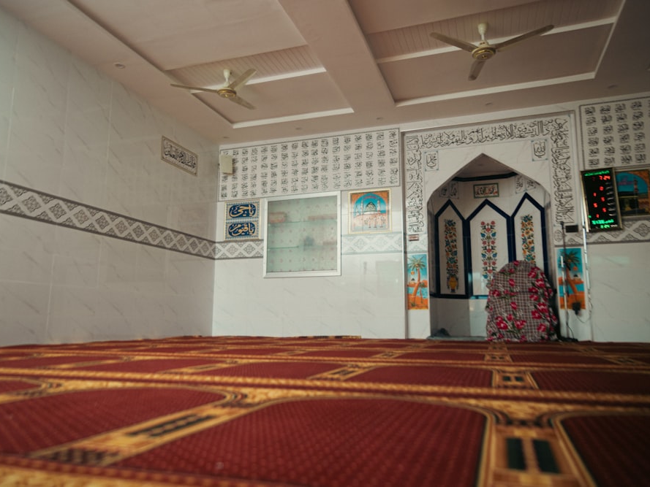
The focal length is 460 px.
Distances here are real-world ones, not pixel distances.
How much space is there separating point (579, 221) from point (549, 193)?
1.48ft

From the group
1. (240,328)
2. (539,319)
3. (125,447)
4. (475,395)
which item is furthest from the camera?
(240,328)

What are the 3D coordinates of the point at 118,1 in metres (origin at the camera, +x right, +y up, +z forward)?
(-1.62, 1.90, 3.59)

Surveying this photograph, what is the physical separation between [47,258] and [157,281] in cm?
135

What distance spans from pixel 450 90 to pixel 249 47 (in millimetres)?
2197

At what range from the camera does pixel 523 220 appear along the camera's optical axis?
6.23 metres

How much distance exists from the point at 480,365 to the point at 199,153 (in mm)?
4956

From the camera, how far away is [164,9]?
3716 millimetres

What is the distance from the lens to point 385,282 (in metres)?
5.34

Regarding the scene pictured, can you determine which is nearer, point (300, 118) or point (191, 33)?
point (191, 33)

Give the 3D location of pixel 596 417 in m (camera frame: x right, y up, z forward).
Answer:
(0.57, -0.36, 0.94)

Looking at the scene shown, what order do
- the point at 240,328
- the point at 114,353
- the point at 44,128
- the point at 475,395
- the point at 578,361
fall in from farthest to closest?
1. the point at 240,328
2. the point at 44,128
3. the point at 114,353
4. the point at 578,361
5. the point at 475,395

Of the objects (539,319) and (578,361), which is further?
(539,319)

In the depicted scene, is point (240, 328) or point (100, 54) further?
point (240, 328)

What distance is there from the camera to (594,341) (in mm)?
4599

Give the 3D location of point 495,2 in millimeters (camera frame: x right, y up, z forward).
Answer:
(1369, 1938, 3637)

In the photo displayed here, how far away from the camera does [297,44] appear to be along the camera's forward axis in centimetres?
416

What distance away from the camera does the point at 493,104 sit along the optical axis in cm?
513

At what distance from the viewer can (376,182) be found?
561 cm

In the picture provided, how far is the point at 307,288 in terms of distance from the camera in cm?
567

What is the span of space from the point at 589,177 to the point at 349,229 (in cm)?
272

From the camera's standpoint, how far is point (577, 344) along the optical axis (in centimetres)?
393

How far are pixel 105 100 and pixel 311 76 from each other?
2.06 metres
